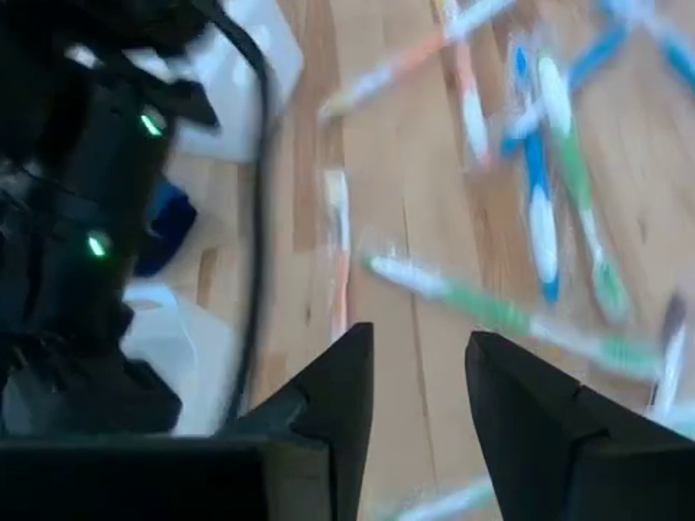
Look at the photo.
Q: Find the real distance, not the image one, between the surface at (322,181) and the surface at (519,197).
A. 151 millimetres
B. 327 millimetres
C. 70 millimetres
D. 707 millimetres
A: A. 151 millimetres
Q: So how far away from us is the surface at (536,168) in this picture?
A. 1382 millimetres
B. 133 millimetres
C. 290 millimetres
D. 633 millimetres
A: C. 290 millimetres
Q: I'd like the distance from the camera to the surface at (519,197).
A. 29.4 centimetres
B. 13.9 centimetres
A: A. 29.4 centimetres
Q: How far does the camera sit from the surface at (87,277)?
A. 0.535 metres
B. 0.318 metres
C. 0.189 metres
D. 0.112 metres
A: C. 0.189 metres
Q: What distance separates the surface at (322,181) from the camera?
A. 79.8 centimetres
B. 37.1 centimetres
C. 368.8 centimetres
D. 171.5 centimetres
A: B. 37.1 centimetres
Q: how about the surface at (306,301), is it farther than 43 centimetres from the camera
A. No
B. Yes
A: A. No
